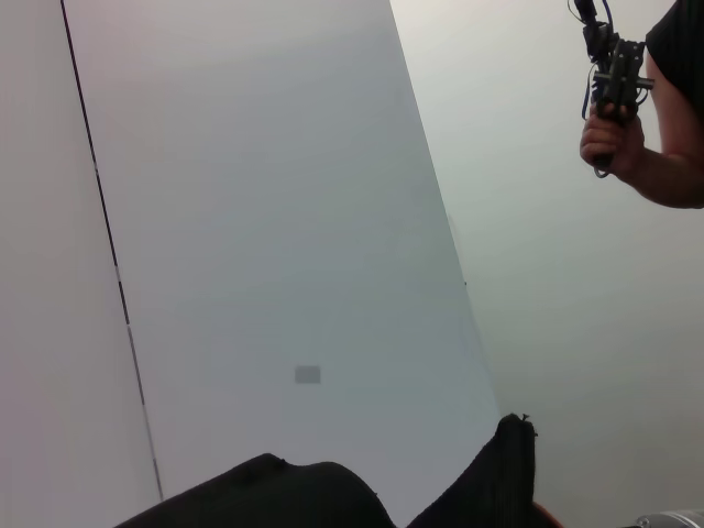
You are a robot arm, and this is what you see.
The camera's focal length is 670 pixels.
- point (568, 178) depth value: 4.9 feet
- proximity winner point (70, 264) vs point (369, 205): point (70, 264)
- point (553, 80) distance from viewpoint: 5.0 feet
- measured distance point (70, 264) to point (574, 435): 3.7 feet
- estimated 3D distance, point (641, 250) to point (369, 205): 2.8 feet
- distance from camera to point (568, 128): 5.0 feet
